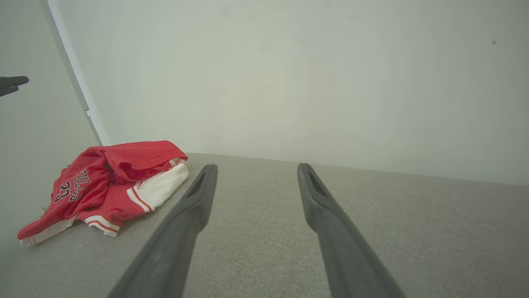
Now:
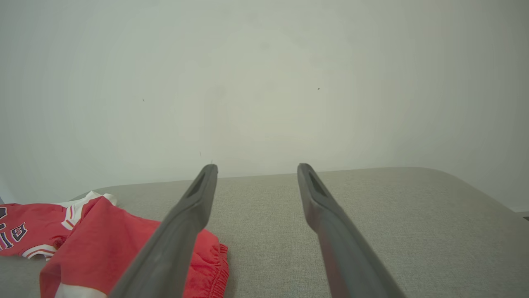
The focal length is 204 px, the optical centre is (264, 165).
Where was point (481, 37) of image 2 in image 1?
out of view
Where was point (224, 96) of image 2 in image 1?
[330, 51]
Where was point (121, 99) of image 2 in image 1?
[206, 57]
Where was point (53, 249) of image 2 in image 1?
[108, 224]
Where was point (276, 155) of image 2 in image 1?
[393, 142]
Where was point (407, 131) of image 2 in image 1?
out of view
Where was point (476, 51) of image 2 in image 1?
out of view
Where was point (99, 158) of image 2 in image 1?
[182, 123]
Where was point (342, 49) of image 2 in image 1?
out of view
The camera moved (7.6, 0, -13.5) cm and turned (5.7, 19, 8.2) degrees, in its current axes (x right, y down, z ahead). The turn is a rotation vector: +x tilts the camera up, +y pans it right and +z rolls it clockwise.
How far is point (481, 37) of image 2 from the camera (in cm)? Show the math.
Match in image 1: out of view, so can't triangulate
Depth ~ 44.0 cm
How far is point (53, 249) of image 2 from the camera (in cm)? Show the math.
Match in image 1: (108, 224)
Lens distortion: too large to triangulate
Depth ~ 31.6 cm
